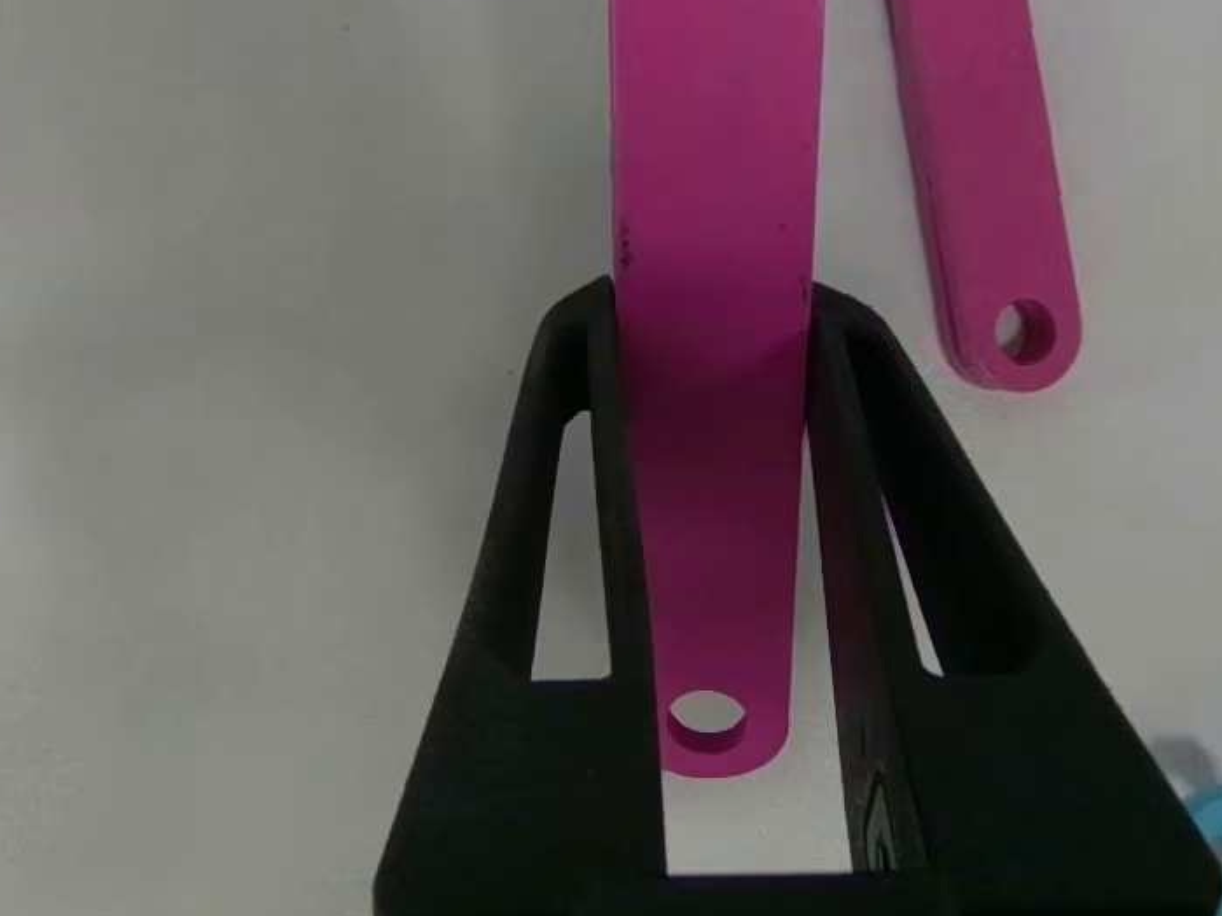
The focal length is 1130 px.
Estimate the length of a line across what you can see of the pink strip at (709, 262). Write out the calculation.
True size: about 1.9 cm
Edge pixels: (617, 262), (812, 262)
Size in the image = 812 - 617 = 195 px
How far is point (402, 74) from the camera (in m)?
0.14
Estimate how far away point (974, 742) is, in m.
0.07
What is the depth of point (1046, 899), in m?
0.06
